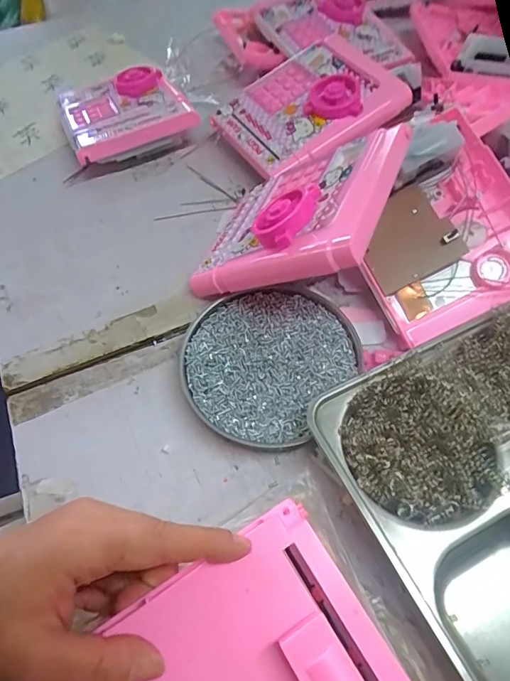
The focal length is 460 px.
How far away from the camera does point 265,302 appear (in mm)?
381

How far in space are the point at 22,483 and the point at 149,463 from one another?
9.2 centimetres

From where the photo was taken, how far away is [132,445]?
342mm

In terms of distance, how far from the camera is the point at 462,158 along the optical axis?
37.6 centimetres

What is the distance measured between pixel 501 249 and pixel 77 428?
1.193 feet

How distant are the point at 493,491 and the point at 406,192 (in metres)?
0.233

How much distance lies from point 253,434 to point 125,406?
105mm

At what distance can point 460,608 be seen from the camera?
0.902ft

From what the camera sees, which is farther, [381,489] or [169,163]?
[169,163]

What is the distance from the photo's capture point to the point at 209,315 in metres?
0.375

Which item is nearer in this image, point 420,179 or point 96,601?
point 96,601

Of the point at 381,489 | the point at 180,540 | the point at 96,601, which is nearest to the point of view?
the point at 180,540

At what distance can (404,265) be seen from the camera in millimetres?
372

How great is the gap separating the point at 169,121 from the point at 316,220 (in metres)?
0.249

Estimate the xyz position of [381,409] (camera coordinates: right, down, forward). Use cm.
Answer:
(8.4, 4.6, 30.7)

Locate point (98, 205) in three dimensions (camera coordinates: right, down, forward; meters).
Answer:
(-0.160, -0.138, 0.469)

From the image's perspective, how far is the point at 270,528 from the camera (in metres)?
0.246

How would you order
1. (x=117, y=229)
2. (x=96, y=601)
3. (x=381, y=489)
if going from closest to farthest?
(x=96, y=601) < (x=381, y=489) < (x=117, y=229)

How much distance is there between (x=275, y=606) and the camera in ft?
0.738

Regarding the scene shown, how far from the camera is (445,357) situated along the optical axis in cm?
32.1

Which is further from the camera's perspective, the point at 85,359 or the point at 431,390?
the point at 85,359

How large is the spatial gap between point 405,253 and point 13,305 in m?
0.339

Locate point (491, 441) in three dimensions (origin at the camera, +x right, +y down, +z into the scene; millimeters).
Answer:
(151, 64, 294)
